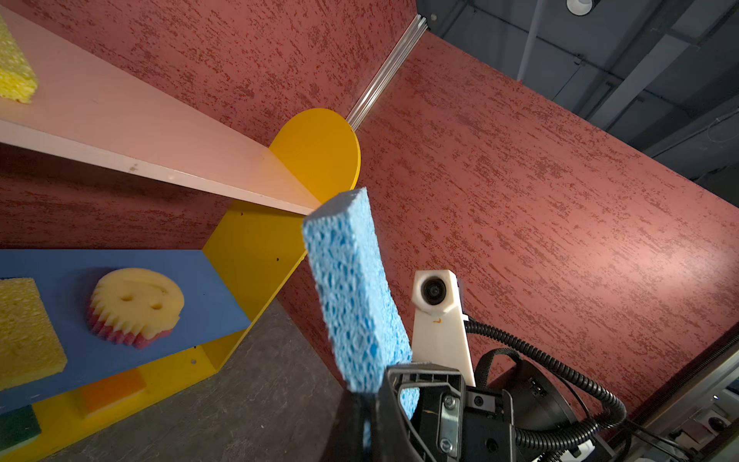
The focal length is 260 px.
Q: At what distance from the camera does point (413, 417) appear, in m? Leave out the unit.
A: 0.165
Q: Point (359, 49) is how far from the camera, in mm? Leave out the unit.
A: 708
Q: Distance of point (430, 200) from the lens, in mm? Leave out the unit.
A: 771
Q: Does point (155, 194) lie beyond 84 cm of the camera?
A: Nope
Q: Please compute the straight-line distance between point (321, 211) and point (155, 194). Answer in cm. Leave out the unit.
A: 65.5
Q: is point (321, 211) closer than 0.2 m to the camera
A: Yep
